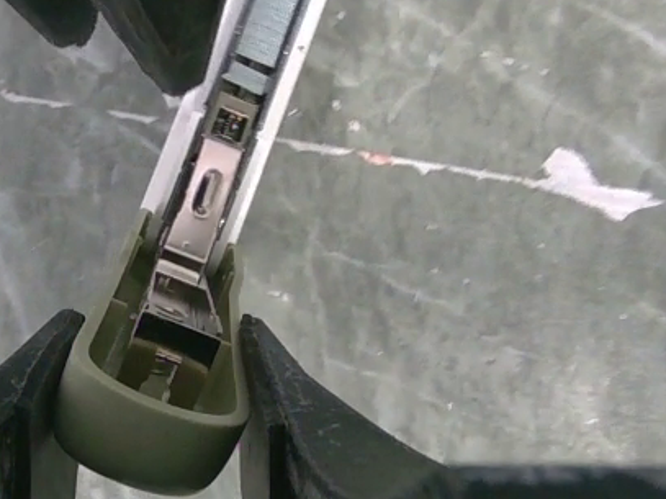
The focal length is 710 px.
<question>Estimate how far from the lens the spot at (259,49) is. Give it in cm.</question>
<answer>19.3 cm</answer>
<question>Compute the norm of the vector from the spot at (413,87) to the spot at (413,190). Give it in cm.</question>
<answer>3.3 cm</answer>
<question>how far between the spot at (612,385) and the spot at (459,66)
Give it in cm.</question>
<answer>10.7 cm</answer>
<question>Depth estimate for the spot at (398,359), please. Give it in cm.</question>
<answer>22.9 cm</answer>
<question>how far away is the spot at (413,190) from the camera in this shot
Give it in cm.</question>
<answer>23.0 cm</answer>
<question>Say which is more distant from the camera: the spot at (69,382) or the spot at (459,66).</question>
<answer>The spot at (459,66)</answer>
